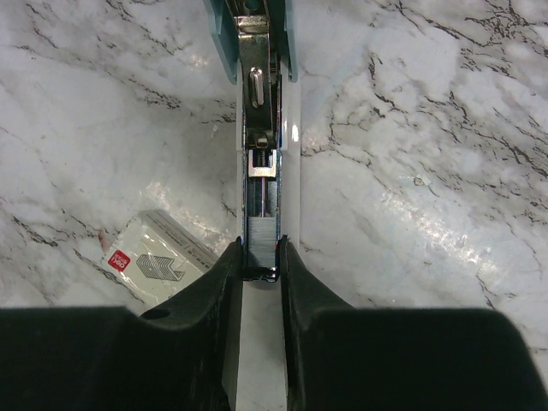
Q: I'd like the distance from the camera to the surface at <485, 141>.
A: 15.1 centimetres
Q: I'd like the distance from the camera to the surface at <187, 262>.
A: 15.5 centimetres
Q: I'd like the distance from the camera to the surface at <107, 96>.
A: 17.4 centimetres
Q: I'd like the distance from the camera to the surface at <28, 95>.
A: 18.0 centimetres
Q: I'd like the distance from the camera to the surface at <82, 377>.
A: 3.1 centimetres
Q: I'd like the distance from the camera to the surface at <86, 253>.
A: 17.8 centimetres
